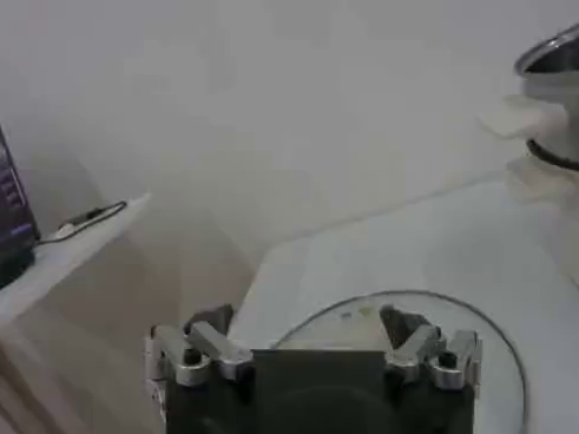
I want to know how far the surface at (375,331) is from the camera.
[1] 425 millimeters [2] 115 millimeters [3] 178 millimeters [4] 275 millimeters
[1] 425 millimeters
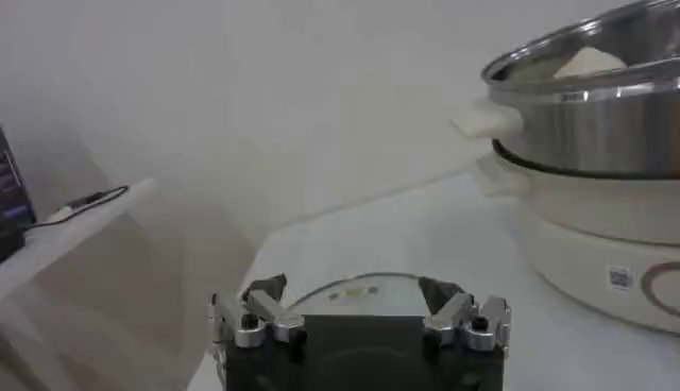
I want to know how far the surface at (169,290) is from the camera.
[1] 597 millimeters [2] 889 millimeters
[2] 889 millimeters
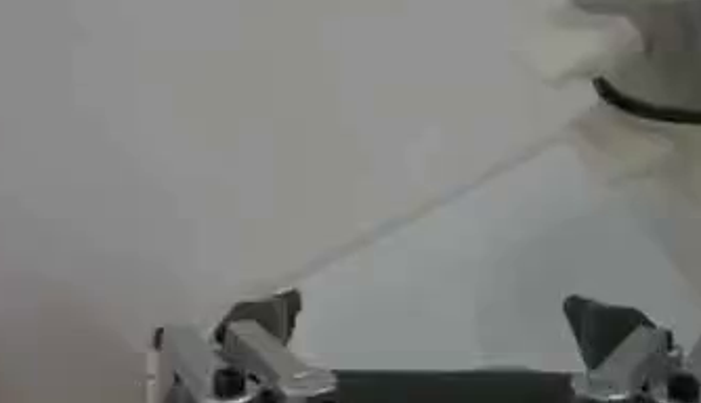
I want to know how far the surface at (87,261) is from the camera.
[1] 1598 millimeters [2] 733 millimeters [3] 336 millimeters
[2] 733 millimeters
